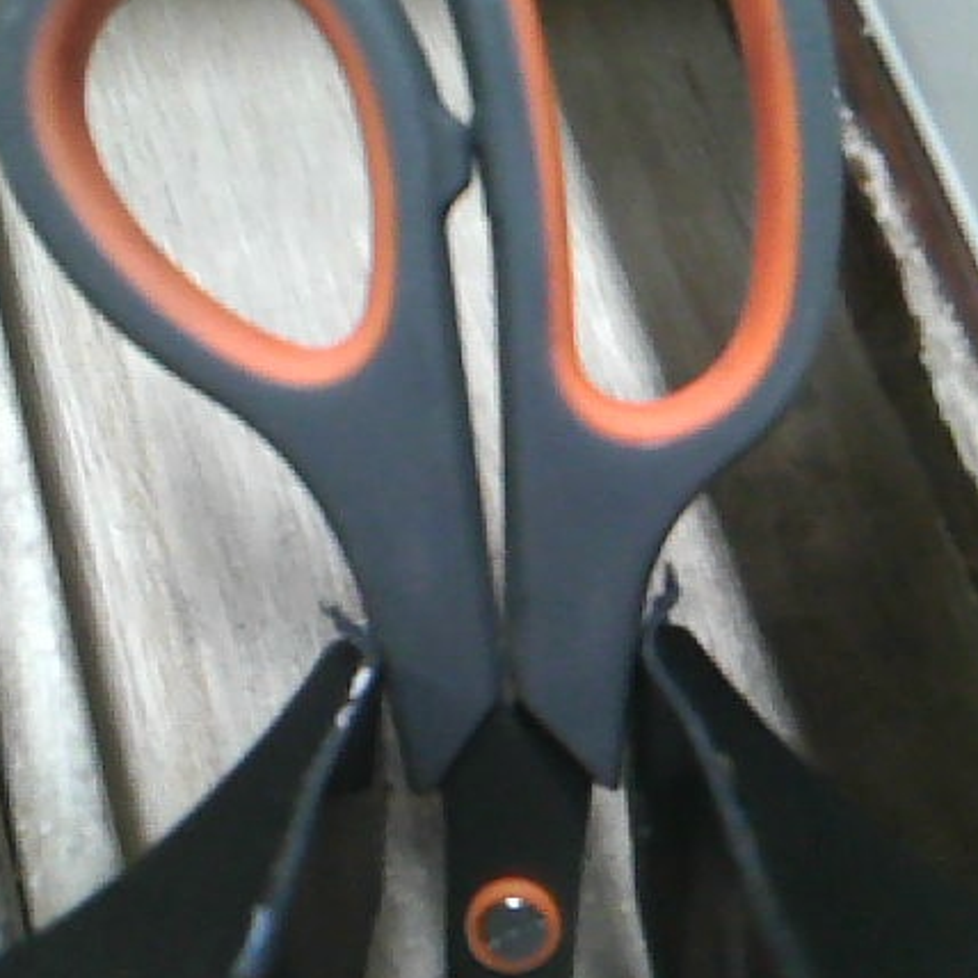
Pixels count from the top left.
In a straight line, how far is the scissors at pixel 517,698 from the fingertips? Answer: Around 1.8 centimetres, I'd say.
